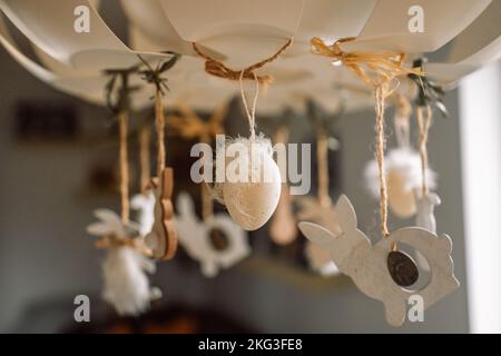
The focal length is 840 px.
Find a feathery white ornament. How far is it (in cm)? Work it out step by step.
Position in the image: (124, 266)
Endpoints: (106, 209), (138, 314)
Apparent size = sqrt((138 - 106)**2 + (314 - 209)**2) = 110 px
True size ~ 7.8 cm
Depth = focal length * true size / apparent size = 840 * 7.8 / 110 = 59.6 cm
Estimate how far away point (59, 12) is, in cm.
43.6
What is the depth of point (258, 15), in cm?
41.0
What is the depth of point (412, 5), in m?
0.425
